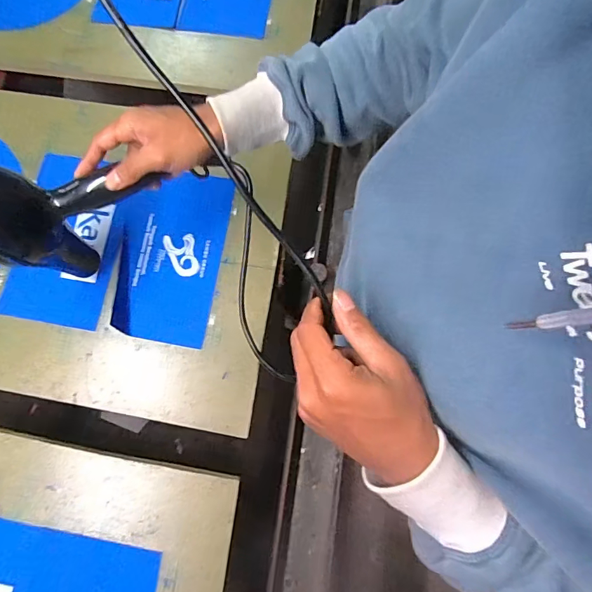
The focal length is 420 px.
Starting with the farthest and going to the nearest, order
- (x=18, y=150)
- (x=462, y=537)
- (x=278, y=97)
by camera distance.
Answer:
(x=18, y=150)
(x=278, y=97)
(x=462, y=537)

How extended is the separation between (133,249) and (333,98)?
34.7cm

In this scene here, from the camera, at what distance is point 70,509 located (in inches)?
19.80

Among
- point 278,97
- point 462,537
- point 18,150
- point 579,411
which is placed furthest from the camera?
point 18,150

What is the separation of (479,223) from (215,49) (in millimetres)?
561

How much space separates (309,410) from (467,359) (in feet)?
0.343

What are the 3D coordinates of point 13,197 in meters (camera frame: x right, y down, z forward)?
(-0.258, -0.090, 0.342)

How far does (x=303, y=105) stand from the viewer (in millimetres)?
364

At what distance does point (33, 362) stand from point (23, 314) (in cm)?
6.9

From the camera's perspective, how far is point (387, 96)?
0.375 m

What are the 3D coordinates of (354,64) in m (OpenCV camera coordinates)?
(0.048, -0.203, 0.360)

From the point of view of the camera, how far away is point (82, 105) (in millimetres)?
580

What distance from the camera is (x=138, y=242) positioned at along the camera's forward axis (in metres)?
0.567

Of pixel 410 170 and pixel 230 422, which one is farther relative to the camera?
pixel 230 422

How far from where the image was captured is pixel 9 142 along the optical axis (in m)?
0.574

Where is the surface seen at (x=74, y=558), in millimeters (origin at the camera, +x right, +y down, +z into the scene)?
(-273, 317, 501)

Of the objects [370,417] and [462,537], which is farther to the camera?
[462,537]

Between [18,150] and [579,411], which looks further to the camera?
[18,150]

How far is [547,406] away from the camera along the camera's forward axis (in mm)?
233

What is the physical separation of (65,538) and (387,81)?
622 millimetres

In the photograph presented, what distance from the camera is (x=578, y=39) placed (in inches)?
7.67

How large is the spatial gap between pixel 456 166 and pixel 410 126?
54 millimetres

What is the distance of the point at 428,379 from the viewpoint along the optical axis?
31.6 centimetres
